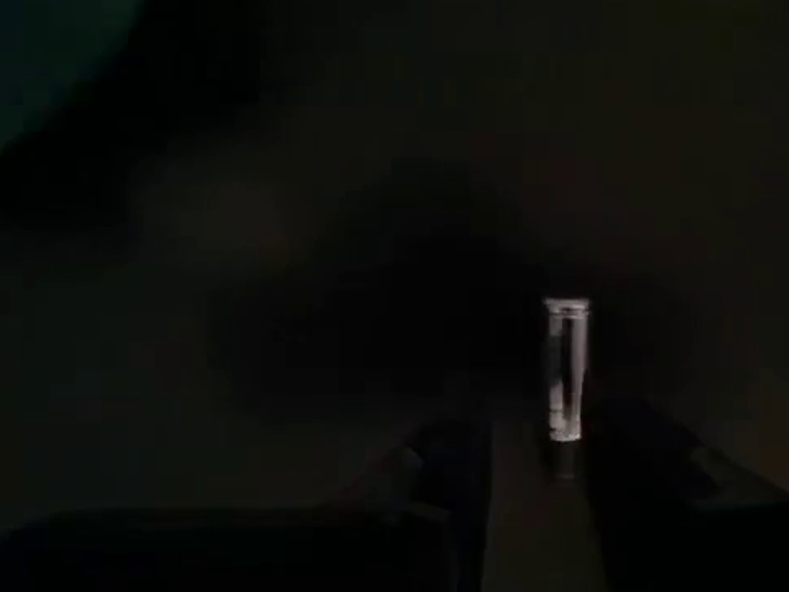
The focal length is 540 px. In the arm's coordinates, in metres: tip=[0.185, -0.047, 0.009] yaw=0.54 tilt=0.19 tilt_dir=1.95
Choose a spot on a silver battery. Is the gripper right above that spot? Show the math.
Silver battery: at (564, 370)
Spot straight below the gripper: (514, 356)
Offset right in the picture ≈ 0.012 m
Offset up in the picture ≈ -0.004 m
Picture right, in the arm's axes = (cos(yaw), sin(yaw)) = (cos(0.54), sin(0.54)) = (0.858, 0.514)
Picture up, in the arm's axes = (-sin(yaw), cos(yaw)) = (-0.514, 0.858)
Move = offset right × picture right + offset up × picture up = 0.012 × (0.858, 0.514) + (-0.004) × (-0.514, 0.858) = (0.012, 0.003) m
Goal = tip + move = (0.185, -0.047) + (0.012, 0.003) = (0.197, -0.044) m
Distance to move = √(0.012² + 0.003²) = 0.012 m
Lined up (within 0.02 m)? 0.012 < 0.02, so yes
